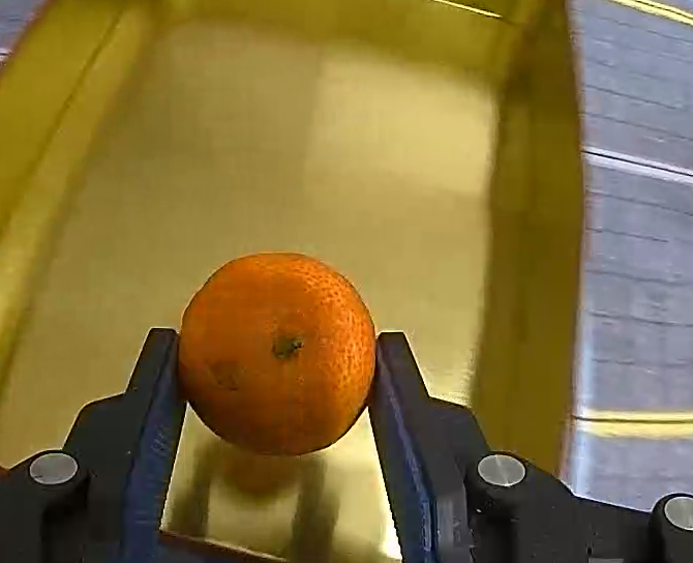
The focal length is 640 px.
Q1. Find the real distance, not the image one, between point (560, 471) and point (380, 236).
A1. 10.3 centimetres

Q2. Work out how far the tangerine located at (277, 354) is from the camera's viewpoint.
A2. 10.6 centimetres

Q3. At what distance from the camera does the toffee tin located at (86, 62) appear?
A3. 21.5 centimetres

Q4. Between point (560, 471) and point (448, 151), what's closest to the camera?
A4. point (560, 471)

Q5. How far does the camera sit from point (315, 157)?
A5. 22.3 centimetres

